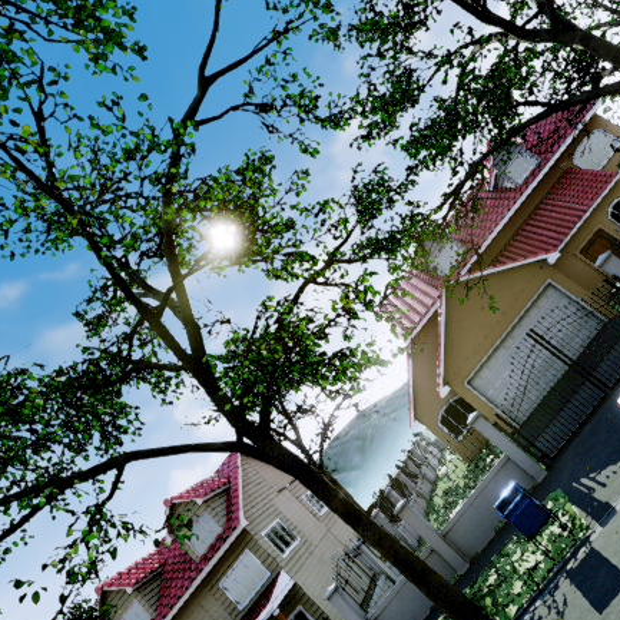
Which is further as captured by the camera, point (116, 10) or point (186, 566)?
point (186, 566)

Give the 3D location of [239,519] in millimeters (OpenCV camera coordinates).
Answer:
(-2725, 8563, 19591)

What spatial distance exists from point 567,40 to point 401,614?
1631 cm

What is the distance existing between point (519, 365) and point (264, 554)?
42.1ft

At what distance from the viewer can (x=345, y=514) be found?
36.1ft

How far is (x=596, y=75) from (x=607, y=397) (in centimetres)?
902

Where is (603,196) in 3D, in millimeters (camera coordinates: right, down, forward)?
(13452, -5184, 19308)

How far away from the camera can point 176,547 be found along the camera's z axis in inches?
907

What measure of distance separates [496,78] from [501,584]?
11.6 meters

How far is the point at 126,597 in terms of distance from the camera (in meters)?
21.3

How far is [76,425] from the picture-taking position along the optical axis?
783 cm

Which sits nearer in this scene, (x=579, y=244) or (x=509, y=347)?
(x=509, y=347)

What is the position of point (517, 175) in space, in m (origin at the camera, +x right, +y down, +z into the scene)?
(10.95, -7.08, 22.67)

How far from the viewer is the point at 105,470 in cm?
921

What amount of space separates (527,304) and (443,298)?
10.4ft

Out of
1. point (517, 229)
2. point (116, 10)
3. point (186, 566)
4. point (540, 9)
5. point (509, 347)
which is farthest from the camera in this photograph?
point (517, 229)

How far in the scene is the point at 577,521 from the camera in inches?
351

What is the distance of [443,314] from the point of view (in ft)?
56.8

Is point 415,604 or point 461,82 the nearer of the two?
point 461,82

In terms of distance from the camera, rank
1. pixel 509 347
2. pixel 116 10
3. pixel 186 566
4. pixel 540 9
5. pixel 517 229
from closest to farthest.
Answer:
pixel 116 10
pixel 540 9
pixel 509 347
pixel 186 566
pixel 517 229

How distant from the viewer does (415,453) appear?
3253cm

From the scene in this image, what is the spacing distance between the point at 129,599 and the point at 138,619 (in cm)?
90

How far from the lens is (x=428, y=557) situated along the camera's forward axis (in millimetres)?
13077
